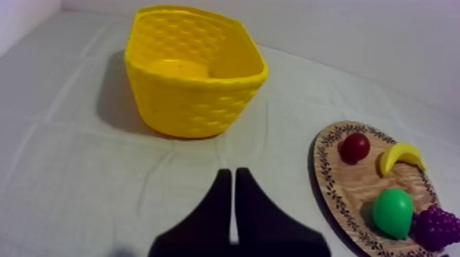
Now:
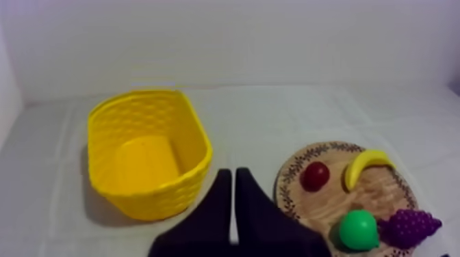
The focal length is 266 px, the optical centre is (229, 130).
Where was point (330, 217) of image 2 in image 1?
[362, 194]
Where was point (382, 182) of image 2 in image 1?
[412, 181]
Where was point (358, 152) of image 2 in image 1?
[393, 144]
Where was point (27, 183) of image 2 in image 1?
[39, 70]
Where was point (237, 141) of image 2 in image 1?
[278, 95]
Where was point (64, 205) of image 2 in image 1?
[72, 97]
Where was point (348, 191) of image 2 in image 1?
[382, 176]
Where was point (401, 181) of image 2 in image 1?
[429, 186]
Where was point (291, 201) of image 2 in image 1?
[328, 164]
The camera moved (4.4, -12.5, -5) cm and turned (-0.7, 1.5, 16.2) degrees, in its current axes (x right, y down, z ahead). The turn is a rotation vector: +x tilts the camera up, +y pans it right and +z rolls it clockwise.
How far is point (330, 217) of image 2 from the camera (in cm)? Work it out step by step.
In image 1: (362, 194)
Lens distortion: too large to triangulate
Depth ≈ 45.0 cm
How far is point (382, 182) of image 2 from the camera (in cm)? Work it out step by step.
In image 1: (412, 181)
Lens distortion: too large to triangulate
Depth ≈ 51.2 cm
